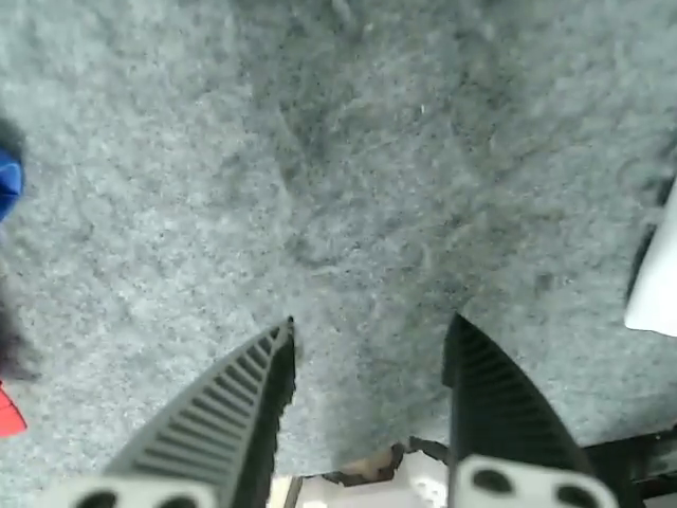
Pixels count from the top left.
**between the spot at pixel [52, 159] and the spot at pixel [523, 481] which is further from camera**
That's the spot at pixel [52, 159].

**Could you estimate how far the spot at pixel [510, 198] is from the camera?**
Its depth is about 16.5 cm.

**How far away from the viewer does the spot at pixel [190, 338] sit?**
Somewhere near 18.8 cm.

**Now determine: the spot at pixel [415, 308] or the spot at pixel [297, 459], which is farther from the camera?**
The spot at pixel [297, 459], by depth.

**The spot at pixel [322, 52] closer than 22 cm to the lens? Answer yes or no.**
Yes

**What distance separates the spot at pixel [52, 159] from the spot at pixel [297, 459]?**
roughly 16.6 cm

